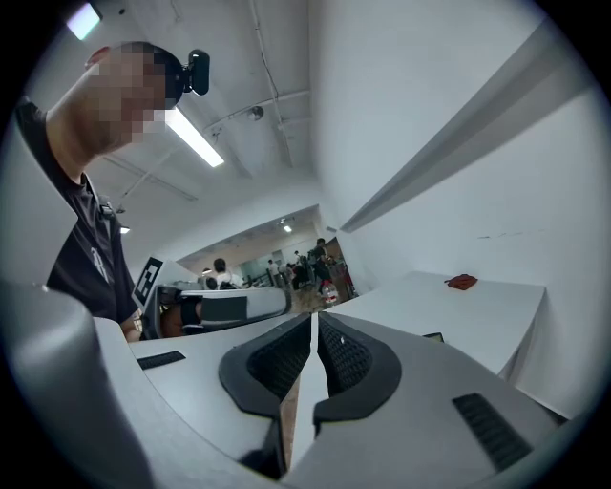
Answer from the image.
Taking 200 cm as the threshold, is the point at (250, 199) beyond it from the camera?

yep

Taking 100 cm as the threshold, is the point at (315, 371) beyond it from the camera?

nope

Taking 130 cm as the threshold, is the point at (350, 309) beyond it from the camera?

nope

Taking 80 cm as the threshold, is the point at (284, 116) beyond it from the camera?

yep

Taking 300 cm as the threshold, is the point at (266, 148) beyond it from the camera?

nope

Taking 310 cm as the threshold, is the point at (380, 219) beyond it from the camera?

nope

